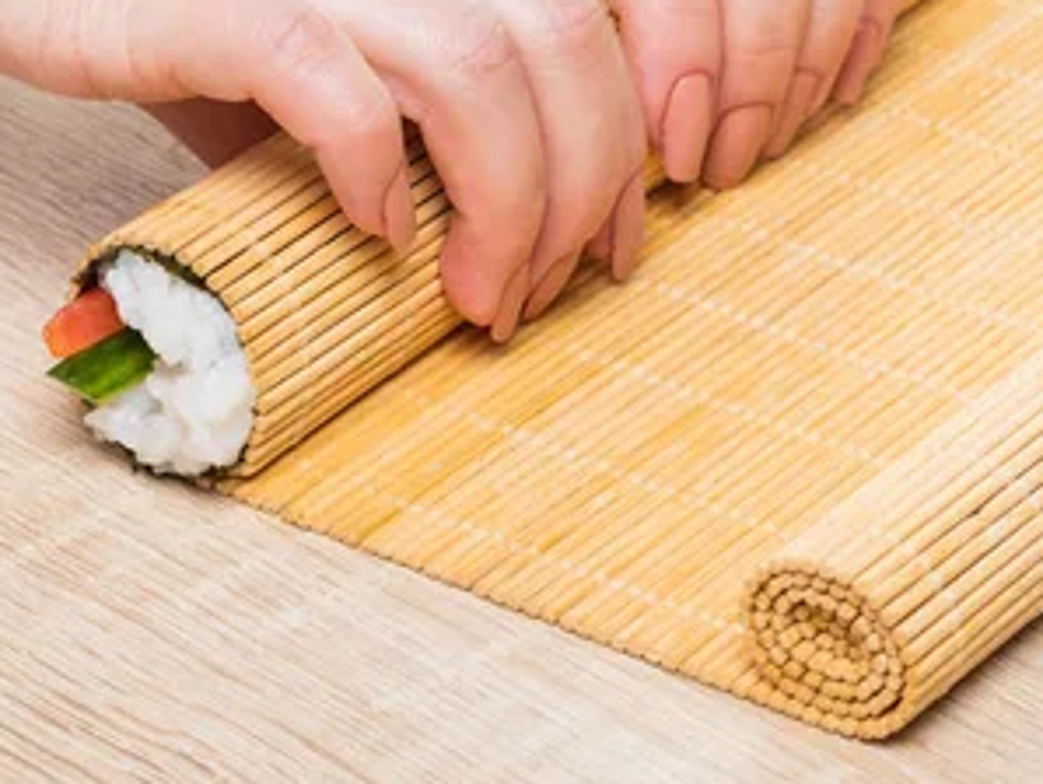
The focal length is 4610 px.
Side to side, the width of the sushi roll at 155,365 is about 3.9 cm.
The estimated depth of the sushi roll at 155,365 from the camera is 77.0 cm.
